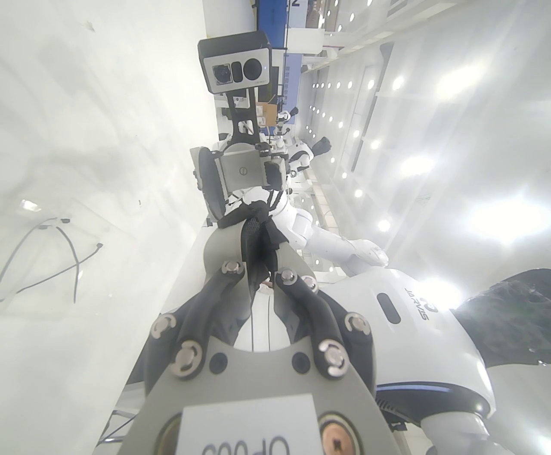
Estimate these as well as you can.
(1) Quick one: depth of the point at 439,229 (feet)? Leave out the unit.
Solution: 12.1
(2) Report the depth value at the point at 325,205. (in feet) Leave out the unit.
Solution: 20.4
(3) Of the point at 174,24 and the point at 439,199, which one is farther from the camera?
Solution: point at 439,199
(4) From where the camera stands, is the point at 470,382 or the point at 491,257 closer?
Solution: point at 470,382
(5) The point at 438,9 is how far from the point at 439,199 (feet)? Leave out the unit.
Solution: 11.1
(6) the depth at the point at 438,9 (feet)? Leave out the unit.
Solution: 11.3
